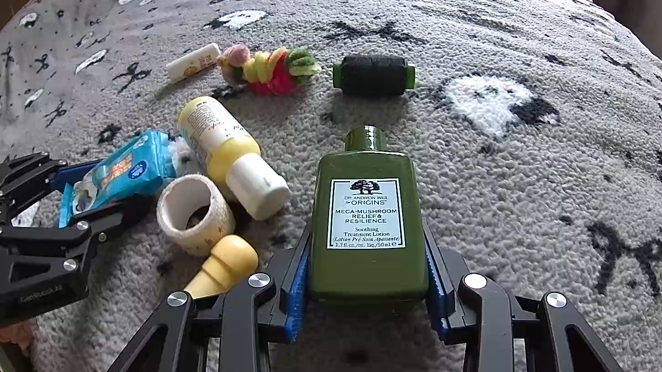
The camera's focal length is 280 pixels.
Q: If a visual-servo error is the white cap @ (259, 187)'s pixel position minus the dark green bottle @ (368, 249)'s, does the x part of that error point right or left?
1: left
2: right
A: 1: left
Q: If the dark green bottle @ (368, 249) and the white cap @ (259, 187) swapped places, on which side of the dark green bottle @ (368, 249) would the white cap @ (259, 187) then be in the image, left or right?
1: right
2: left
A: 1: right
